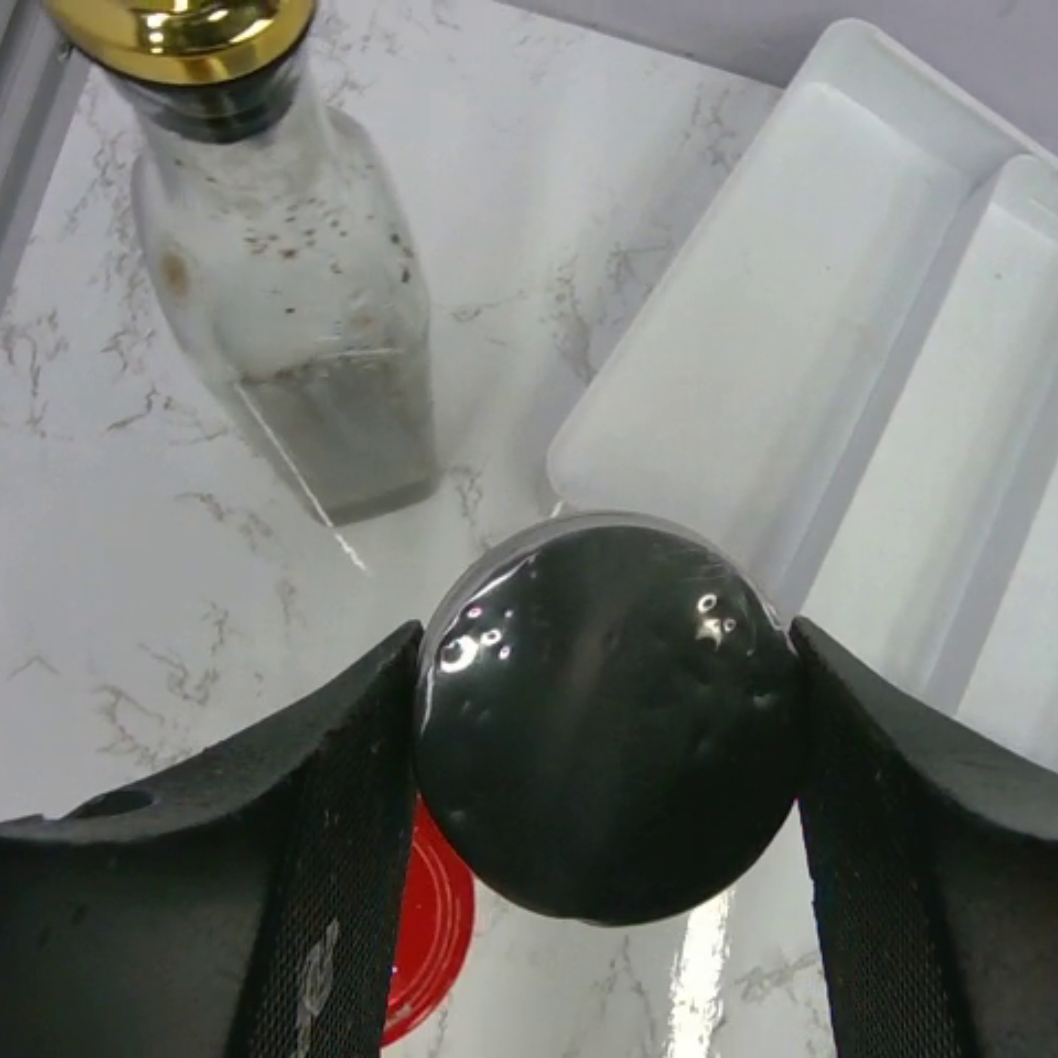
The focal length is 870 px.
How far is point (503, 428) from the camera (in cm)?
37.3
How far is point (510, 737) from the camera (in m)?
0.114
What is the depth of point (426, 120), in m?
0.392
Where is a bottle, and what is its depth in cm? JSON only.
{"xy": [270, 221], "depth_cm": 15.2}
